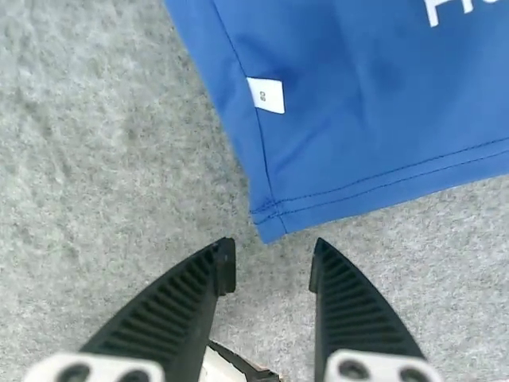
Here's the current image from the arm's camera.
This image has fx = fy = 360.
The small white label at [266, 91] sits 153 millimetres from the camera.
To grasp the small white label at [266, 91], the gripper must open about 13 millimetres.
